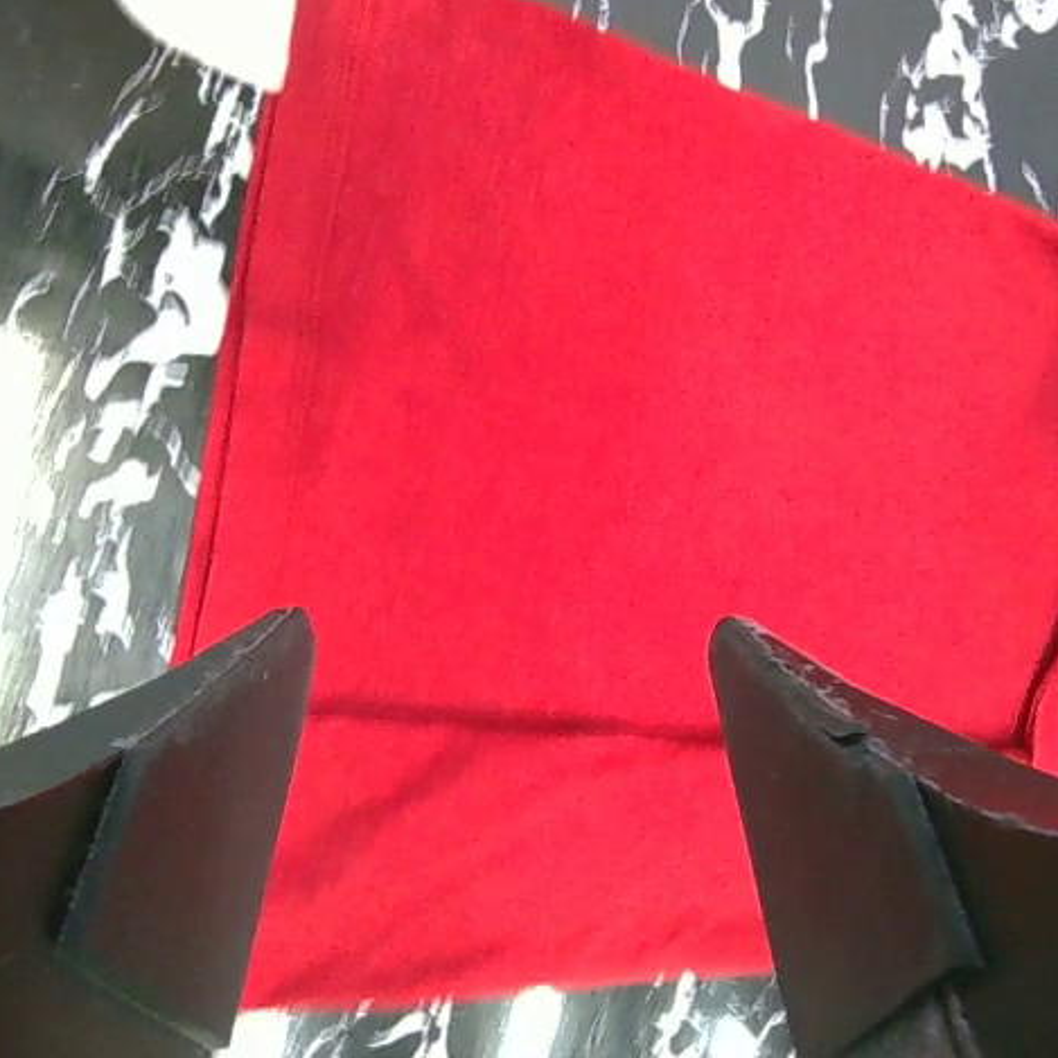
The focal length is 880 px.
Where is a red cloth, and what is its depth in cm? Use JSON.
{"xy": [612, 357], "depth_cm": 32.1}
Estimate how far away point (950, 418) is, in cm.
38.1
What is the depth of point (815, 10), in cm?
32.1
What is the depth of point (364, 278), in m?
0.285
